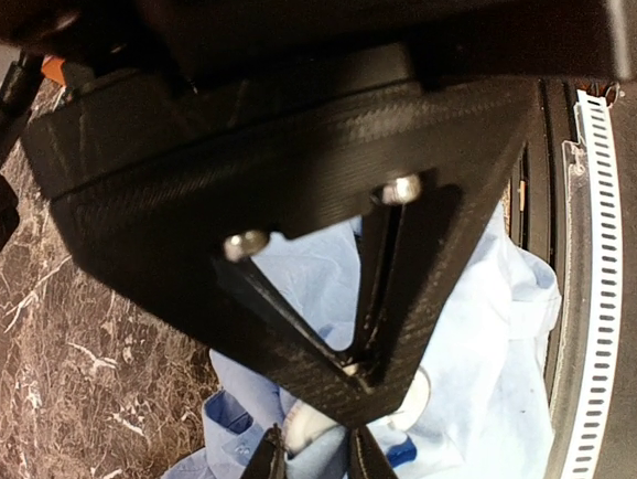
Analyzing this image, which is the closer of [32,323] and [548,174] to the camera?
[548,174]

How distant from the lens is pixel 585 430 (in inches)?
9.81

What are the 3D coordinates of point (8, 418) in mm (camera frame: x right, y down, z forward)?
(-382, 223, 319)

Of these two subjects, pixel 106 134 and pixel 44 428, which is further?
pixel 44 428

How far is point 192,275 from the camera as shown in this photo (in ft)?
0.14

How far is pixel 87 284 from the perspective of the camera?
0.34m

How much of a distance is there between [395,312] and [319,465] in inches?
1.92

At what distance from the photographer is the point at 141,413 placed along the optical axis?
12.03 inches

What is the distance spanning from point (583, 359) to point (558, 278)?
0.08 m

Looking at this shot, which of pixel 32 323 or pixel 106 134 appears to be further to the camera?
pixel 32 323

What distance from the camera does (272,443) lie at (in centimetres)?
7.9

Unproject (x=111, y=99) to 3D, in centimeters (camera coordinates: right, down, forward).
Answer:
(-1.9, -1.3, 2.9)

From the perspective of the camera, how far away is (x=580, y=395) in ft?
0.85

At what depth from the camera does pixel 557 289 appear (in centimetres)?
26.4

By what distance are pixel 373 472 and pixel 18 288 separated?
476 millimetres

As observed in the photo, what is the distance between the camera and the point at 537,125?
322 mm

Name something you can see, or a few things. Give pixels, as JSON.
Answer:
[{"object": "clothing", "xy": [484, 338]}]
